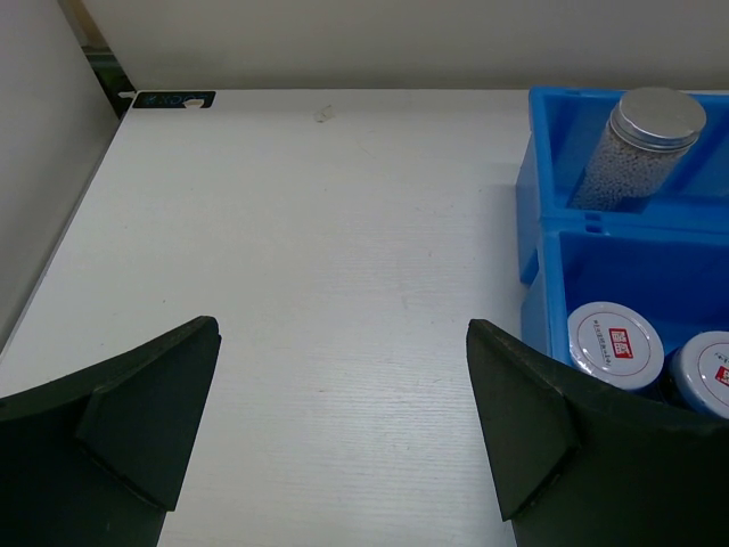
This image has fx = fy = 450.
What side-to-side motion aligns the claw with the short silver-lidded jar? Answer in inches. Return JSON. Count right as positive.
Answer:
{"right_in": 8.4}
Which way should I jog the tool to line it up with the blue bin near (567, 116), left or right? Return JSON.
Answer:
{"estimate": "right"}
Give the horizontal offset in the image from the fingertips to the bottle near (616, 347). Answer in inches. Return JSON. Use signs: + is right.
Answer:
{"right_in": 6.8}
